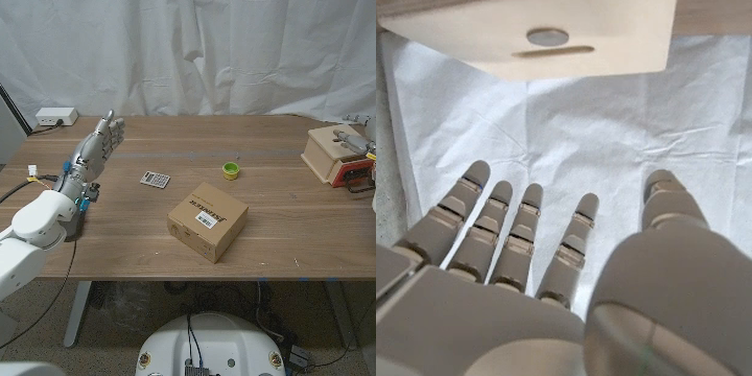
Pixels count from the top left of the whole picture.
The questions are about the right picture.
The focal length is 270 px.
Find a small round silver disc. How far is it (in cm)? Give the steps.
Position in the image: (549, 38)
Endpoints: (526, 37), (568, 37)
Span in the image = 568 - 526 = 42 px
Physical span ≈ 2.3 cm
Depth = focal length × physical span / span in the image = 270 × 2.3 / 42 = 14.8 cm
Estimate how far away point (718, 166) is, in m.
0.51
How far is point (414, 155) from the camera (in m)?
0.48
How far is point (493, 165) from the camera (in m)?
0.53
